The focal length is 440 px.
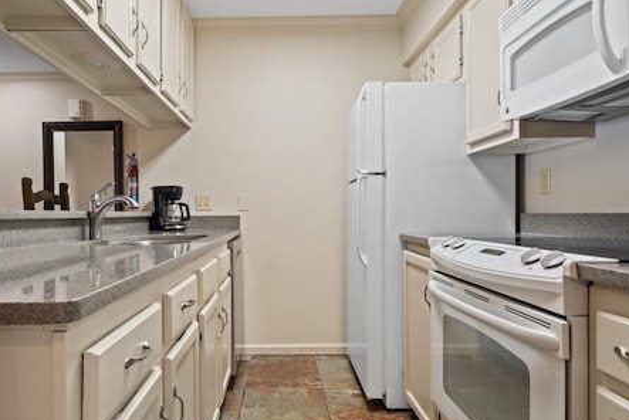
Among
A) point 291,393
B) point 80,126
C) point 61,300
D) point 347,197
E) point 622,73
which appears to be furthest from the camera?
point 347,197

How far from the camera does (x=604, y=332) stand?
3.13ft

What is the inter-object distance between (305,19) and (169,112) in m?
1.21

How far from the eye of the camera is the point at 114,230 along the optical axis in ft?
7.54

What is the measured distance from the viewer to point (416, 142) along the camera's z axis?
222 centimetres

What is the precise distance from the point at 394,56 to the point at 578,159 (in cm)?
168

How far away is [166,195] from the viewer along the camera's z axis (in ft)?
9.21

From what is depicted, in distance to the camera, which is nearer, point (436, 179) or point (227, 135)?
point (436, 179)

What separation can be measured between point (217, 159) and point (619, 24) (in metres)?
2.45

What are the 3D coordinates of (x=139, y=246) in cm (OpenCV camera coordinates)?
(-69, 14, 170)

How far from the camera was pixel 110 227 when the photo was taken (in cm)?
225

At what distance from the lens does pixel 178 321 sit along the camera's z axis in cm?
117

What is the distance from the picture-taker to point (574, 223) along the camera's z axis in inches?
74.4

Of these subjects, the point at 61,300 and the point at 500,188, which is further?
the point at 500,188

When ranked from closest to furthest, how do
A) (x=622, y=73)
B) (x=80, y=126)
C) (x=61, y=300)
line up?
(x=61, y=300) < (x=622, y=73) < (x=80, y=126)

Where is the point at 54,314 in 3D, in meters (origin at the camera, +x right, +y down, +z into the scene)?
(-0.34, 0.14, 0.56)

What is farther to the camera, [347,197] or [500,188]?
[347,197]

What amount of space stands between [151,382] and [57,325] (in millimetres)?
407

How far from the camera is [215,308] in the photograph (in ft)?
6.00

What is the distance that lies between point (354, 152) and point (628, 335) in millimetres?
1879

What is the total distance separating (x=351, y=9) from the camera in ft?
9.84

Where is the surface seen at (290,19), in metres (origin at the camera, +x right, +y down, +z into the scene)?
(-0.18, -1.34, 3.10)

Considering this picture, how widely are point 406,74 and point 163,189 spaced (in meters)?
1.89
